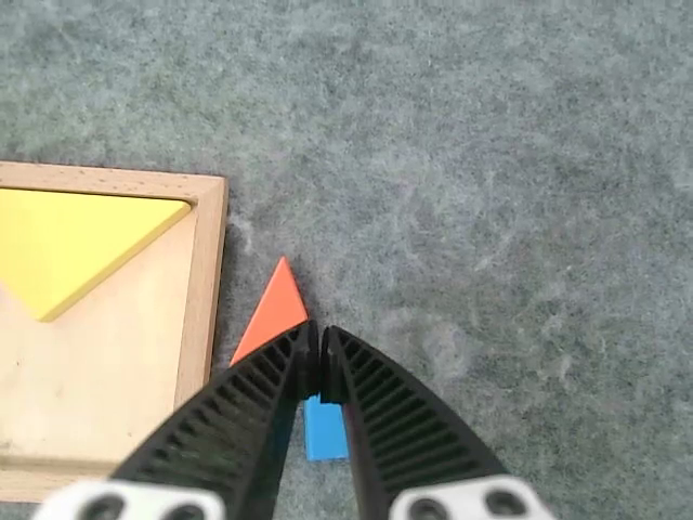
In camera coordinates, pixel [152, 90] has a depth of 207 mm.
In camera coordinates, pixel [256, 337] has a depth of 182 mm.
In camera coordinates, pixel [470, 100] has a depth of 217 mm.
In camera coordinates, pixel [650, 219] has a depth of 211 mm.
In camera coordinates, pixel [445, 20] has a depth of 224 mm.
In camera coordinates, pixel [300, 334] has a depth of 128 mm.
